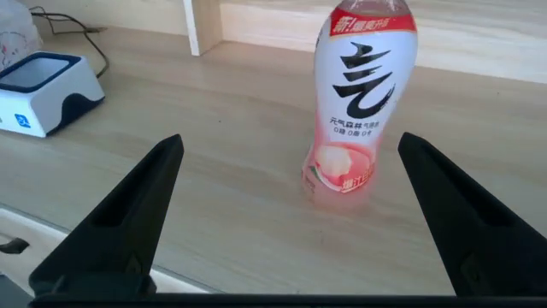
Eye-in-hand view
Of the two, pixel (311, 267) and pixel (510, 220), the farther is pixel (311, 267).
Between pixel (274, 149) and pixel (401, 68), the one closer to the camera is pixel (401, 68).
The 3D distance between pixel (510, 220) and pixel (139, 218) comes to 10.4 centimeters.
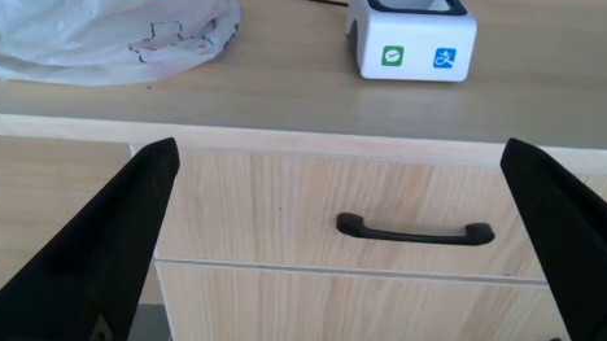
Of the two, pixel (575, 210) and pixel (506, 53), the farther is pixel (506, 53).
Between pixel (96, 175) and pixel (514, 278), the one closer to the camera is pixel (514, 278).
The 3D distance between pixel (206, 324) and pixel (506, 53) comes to 43.8 centimeters.
